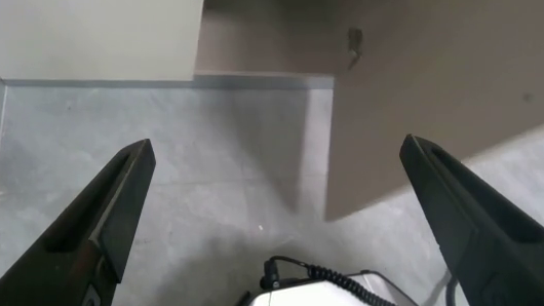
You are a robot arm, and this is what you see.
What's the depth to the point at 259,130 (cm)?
91.5
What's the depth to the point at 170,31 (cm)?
62.9
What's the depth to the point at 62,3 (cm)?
52.0
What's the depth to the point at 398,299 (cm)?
59.8
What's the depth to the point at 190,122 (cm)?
86.6
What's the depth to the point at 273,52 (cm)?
85.2
